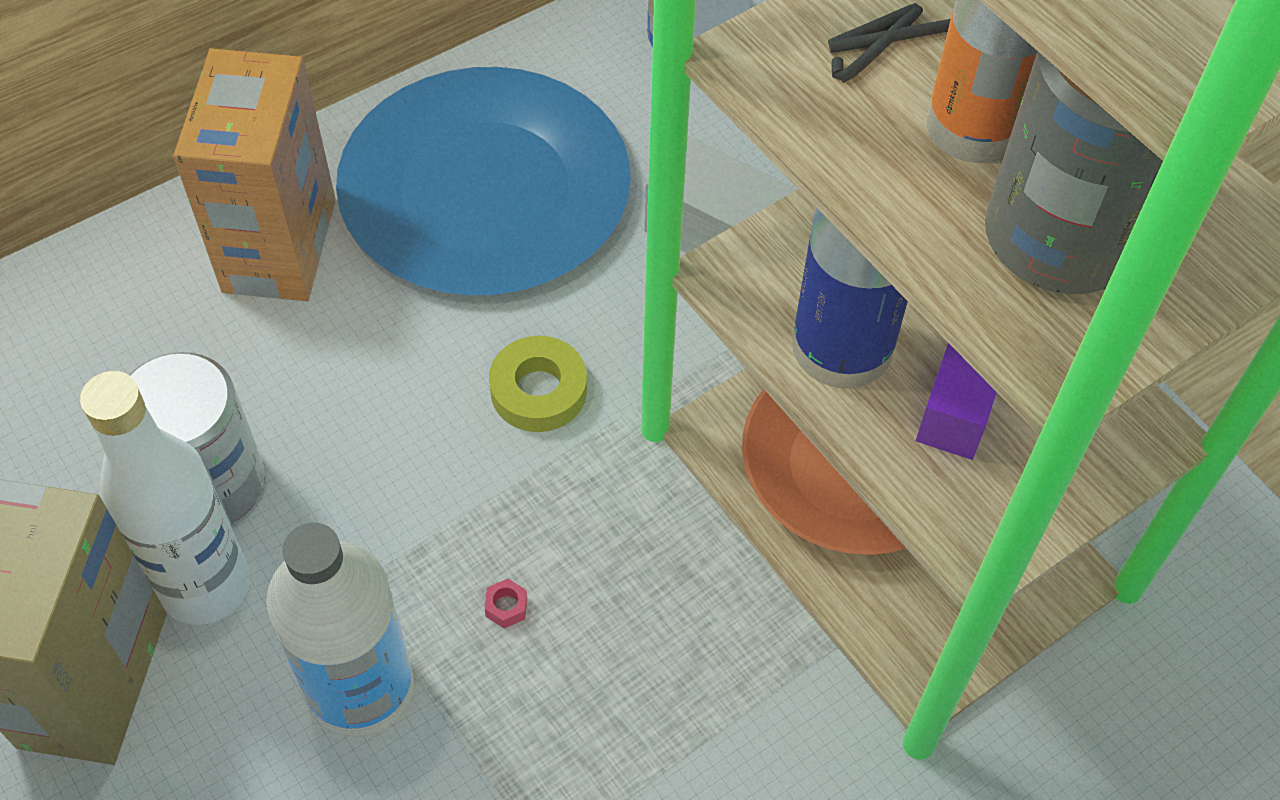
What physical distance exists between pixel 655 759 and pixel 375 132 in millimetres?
535

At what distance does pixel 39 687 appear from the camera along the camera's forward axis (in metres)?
0.872

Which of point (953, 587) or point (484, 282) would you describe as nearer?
point (953, 587)

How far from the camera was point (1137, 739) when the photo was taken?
99.7 centimetres

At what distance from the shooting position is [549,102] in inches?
49.18

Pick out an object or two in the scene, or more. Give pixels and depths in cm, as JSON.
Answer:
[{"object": "bottle", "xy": [165, 506], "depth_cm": 90.5}, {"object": "box", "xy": [70, 624], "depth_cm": 88.0}]

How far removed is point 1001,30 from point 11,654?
0.587 m

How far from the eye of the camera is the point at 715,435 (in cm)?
109.8

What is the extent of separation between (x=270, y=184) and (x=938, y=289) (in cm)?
50.8

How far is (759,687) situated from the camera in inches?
39.78

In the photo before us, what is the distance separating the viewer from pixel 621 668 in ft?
3.332

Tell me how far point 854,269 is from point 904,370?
12.0 cm

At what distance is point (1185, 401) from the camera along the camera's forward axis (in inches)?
79.91

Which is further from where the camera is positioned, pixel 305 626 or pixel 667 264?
pixel 667 264

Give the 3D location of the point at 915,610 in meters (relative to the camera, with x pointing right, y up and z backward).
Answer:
(0.177, -0.136, -1.031)

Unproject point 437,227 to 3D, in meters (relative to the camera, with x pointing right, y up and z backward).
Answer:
(-0.151, 0.129, -1.193)

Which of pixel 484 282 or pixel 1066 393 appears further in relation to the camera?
pixel 484 282

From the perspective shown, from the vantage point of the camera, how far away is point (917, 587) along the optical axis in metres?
1.040
